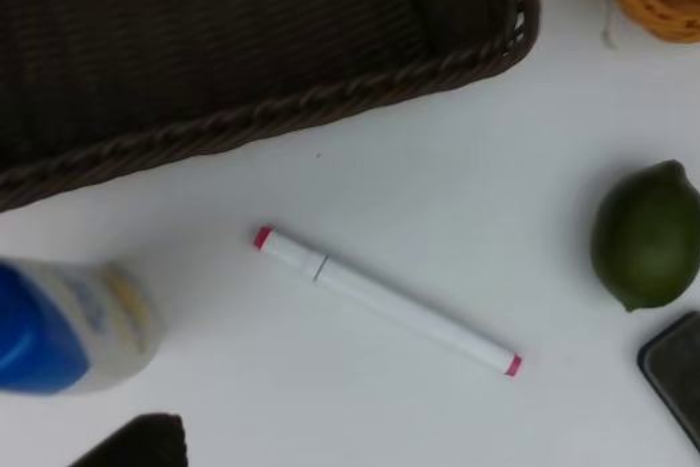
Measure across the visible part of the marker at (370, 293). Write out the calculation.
Real size ≈ 15.6 cm
Endpoints: (258, 237), (519, 367)
Size in the image = √((519 - 258)² + (367 - 237)²) = 292 px
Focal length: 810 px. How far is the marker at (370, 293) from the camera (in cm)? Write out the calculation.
Depth = focal length × real size / size in the image = 810 × 15.6 / 292 = 43.3 cm
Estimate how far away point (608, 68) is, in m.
0.46
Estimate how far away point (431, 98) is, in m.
0.44
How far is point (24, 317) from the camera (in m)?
0.26
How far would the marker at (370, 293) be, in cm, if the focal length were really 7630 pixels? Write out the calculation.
Depth = focal length × real size / size in the image = 7630 × 15.6 / 292 = 407.6 cm
